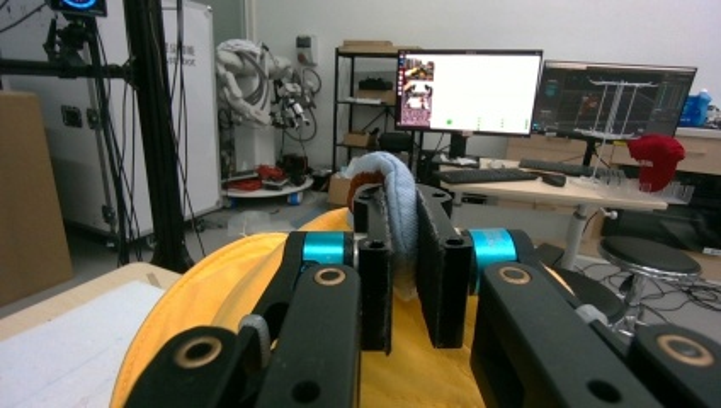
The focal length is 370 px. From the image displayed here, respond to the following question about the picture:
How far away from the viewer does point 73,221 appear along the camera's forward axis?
84.32 inches

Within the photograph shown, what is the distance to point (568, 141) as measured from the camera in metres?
2.304

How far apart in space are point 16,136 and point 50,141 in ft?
1.736

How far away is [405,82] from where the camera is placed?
5.687ft

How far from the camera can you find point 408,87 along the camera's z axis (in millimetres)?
1735

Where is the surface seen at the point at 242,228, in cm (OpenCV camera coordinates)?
(-81.9, 17.5, 255.7)

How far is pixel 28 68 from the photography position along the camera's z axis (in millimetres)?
1017

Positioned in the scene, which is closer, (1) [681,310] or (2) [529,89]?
(2) [529,89]

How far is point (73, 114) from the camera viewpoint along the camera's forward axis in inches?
74.32

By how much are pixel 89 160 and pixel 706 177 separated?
3.443 metres

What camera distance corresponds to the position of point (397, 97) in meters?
1.764

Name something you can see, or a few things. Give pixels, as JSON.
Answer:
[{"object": "yellow hat", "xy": [211, 281]}]

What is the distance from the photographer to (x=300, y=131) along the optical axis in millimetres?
3565

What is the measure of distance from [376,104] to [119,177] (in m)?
2.330

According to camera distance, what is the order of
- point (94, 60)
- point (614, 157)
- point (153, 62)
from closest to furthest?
point (94, 60)
point (153, 62)
point (614, 157)

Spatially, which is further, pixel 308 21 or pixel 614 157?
pixel 308 21

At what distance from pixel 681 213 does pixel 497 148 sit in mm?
1140

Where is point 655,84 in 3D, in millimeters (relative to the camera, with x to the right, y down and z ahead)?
(1191, -482, 1480)
